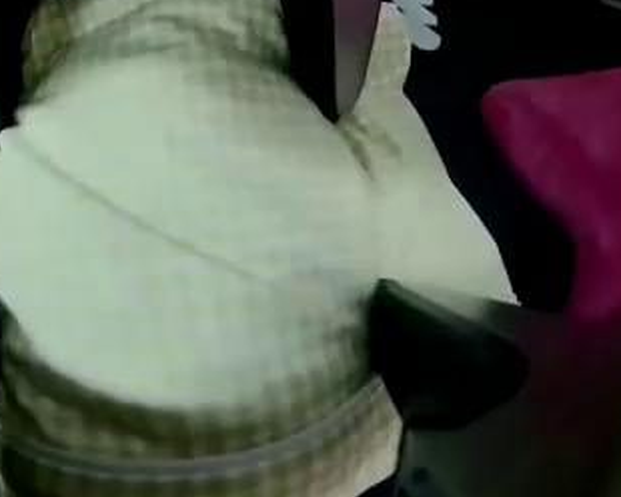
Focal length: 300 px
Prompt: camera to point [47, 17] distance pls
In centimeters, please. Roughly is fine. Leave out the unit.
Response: 6

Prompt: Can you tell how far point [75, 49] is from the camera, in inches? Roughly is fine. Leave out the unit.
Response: 3

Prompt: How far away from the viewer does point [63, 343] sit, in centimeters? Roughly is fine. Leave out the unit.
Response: 6

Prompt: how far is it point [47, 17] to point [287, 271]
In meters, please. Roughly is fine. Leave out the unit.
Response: 0.12

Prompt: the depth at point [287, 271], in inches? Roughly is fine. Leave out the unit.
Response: 3

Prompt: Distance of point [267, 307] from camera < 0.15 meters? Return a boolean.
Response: True

